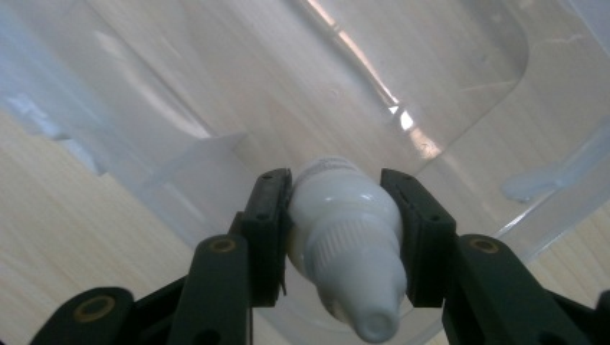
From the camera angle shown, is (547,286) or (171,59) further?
(547,286)

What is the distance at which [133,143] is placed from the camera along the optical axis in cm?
19.7

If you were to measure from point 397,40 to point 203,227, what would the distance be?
0.562ft

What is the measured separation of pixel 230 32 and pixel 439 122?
13.9 centimetres

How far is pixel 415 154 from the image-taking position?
202 millimetres

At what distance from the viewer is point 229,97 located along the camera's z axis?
192mm

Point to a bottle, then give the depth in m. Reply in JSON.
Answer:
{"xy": [346, 249], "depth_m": 0.068}

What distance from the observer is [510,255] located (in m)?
0.07

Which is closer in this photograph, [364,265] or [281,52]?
[364,265]

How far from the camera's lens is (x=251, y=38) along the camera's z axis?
0.18m

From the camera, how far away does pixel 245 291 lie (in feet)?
0.19

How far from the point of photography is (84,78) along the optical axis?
7.42 inches

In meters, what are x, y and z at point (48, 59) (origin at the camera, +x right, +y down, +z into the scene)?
(-0.153, -0.067, 0.186)

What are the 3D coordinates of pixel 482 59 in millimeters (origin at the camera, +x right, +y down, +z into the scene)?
(109, -69, 189)

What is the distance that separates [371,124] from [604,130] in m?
0.15

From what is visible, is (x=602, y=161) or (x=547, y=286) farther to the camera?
(x=547, y=286)

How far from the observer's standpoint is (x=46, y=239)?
21.1cm

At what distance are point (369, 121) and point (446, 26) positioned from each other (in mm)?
71
